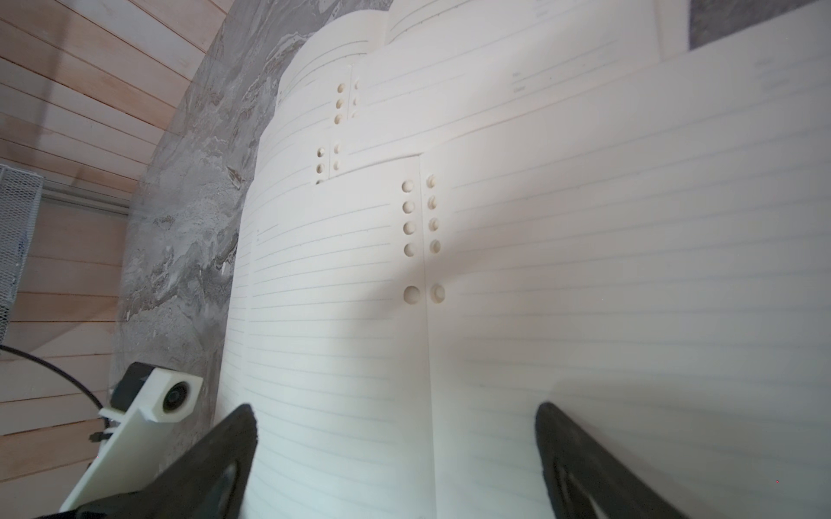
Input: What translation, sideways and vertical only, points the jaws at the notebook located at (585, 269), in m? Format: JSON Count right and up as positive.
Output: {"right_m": 0.060, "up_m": 0.042}
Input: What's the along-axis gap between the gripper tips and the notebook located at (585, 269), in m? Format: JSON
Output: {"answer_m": 0.022}
